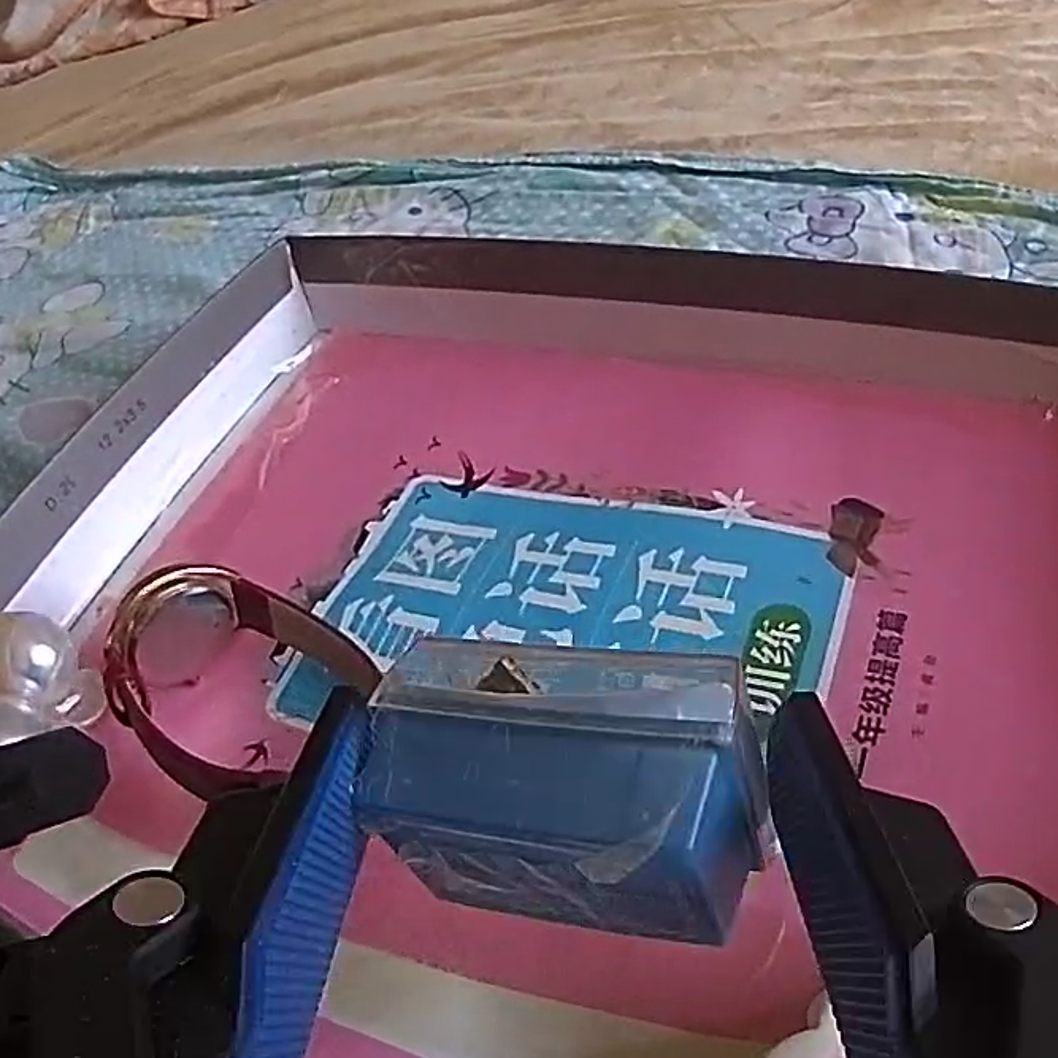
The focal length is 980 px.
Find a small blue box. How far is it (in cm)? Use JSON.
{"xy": [586, 789], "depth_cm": 9.7}
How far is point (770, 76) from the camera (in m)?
0.454
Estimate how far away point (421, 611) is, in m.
0.228
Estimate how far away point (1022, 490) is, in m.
0.228
